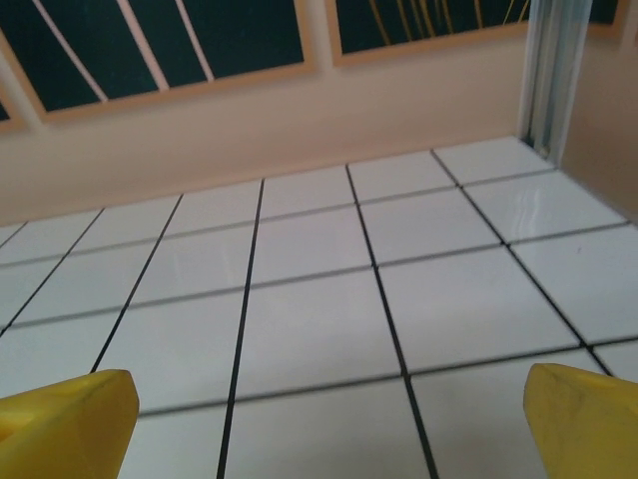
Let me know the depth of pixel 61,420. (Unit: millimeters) It's roughly 69 millimeters from the lens.
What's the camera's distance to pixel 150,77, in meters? Its depth is about 0.447 meters.
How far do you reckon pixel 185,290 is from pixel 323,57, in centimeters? It comes to 30.0 centimeters.
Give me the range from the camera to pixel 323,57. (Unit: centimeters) Maybe 44.5 centimeters.
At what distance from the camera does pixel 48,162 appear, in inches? Depth: 19.4 inches.
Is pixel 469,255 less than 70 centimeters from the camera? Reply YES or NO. YES
